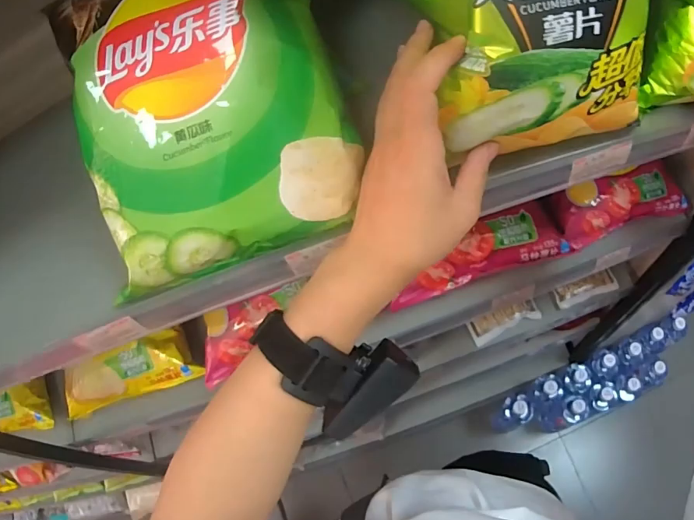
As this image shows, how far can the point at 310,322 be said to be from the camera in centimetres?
25.8

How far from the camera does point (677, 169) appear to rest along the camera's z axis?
0.521 m

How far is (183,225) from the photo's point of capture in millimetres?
269

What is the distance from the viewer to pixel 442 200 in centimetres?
24.9

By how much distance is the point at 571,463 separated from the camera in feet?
3.833

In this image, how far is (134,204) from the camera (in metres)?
0.273

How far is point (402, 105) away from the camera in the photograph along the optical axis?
23.9 centimetres

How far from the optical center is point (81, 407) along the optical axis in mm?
525

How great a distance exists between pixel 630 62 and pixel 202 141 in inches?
9.88

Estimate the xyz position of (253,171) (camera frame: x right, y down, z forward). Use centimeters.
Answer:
(-5.6, -5.2, 28.0)

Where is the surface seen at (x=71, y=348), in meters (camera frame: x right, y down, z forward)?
(-0.214, 0.065, 0.320)

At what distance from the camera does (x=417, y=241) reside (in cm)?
25.0

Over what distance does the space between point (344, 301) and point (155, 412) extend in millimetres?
429

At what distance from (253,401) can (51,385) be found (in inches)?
19.93

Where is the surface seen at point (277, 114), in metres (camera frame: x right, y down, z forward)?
(-0.042, -0.084, 0.270)
